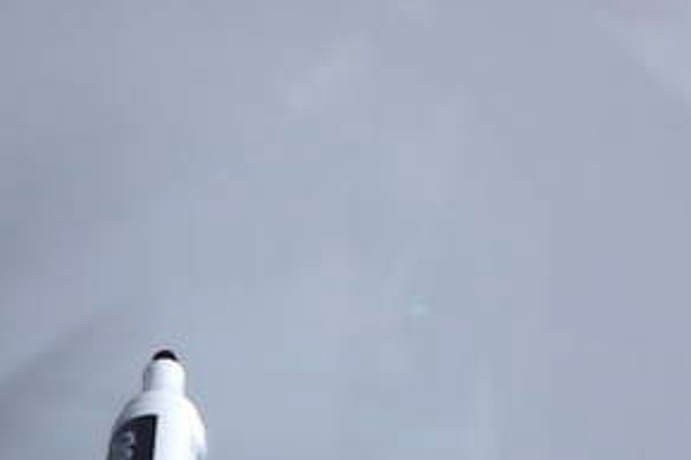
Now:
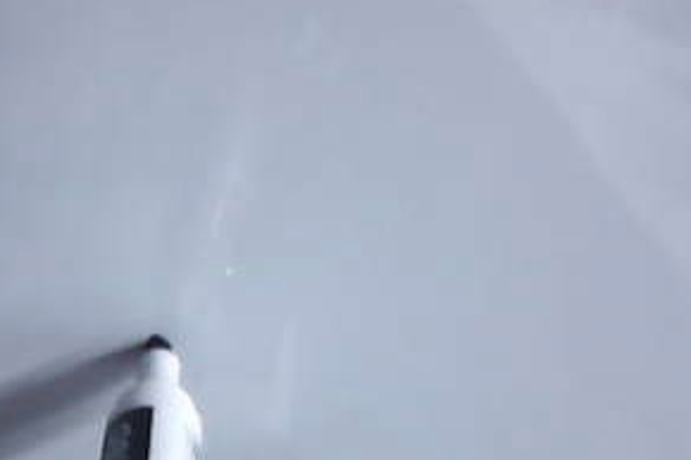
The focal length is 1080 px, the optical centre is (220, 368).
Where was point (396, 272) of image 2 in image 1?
[529, 168]
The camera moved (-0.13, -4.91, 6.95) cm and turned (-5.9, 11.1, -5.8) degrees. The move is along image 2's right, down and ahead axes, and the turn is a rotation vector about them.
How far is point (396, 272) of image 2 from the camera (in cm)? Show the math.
Same point in image 1: (529, 168)
Lens distortion: small
Corrected for the turn = (529, 168) rotated by (5.9, -11.1, 5.8) degrees = (340, 82)
Shift in y = 82 - 272 = -190 px
Pixels from centre = 82 - 368 = -286 px
Depth = (focal length × move down - pixels from centre × move ahead) / shift = (1080 × (-4.91) - (-286) × 6.95) / (-190) = (-5302.8 - (-1987.7)) / (-190) = -3315.1 / (-190) = 17.4 cm
